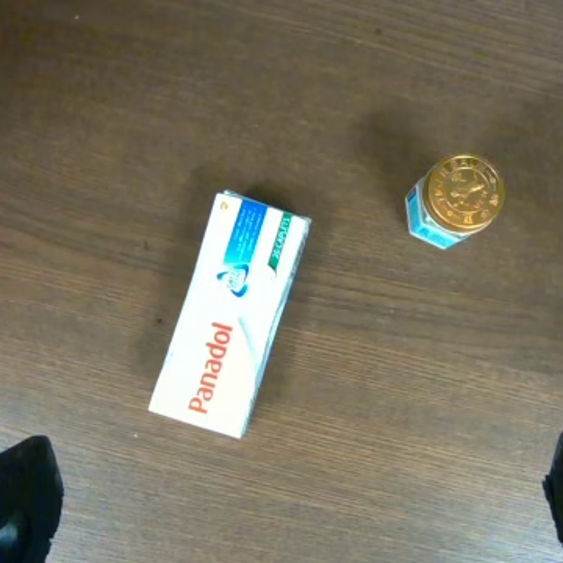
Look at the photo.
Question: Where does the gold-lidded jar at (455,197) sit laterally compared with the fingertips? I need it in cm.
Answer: right: 7.3

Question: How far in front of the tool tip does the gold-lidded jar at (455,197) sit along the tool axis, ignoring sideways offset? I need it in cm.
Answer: 17.5

